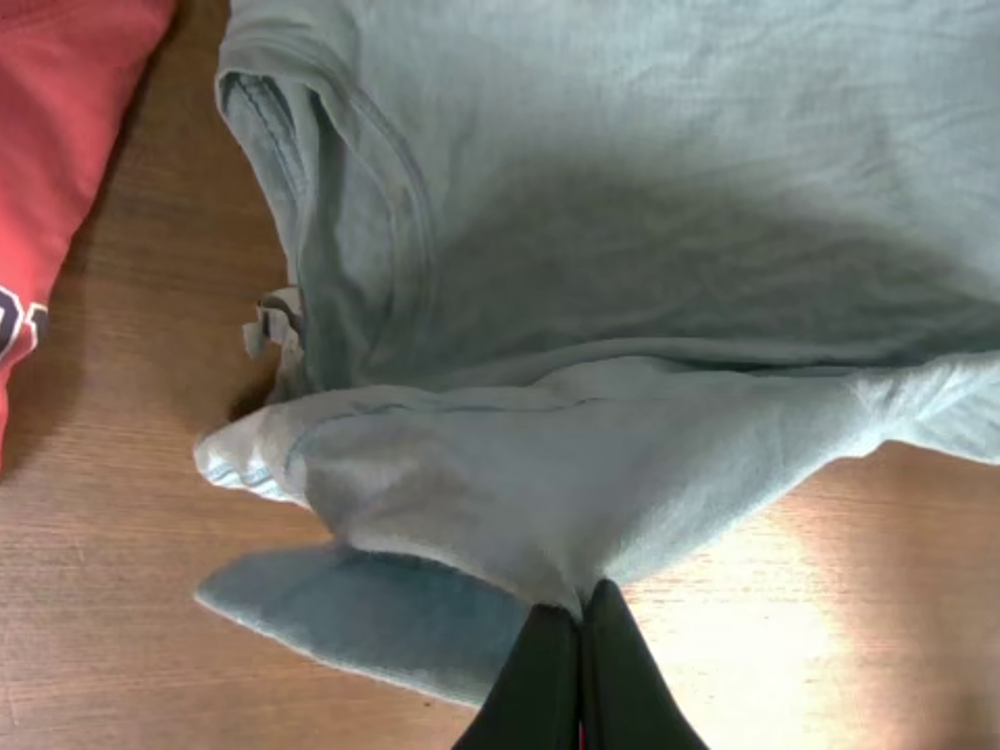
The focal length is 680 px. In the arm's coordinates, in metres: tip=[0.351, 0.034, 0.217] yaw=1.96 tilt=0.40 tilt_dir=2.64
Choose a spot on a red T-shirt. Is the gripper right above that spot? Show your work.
Red T-shirt: pixel (32, 63)
Going straight down, the gripper lands at: (430, 351)
Offset right in the picture ~ -0.128 m
Offset up in the picture ~ 0.108 m
Picture right, in the arm's axes = (cos(yaw), sin(yaw)) = (cos(1.96), sin(1.96)) = (-0.379, 0.925)
Picture up, in the arm's axes = (-sin(yaw), cos(yaw)) = (-0.925, -0.379)
Move = offset right * picture right + offset up * picture up = -0.128 * (-0.379, 0.925) + 0.108 * (-0.925, -0.379) = (-0.051, -0.159) m
Target = tip + move = (0.351, 0.034) + (-0.051, -0.159) = (0.300, -0.125) m
Length of the move = sqrt((-0.051)**2 + (-0.159)**2) = 0.167 m
Lined up (within 0.02 m)? 0.167 >= 0.02, so no
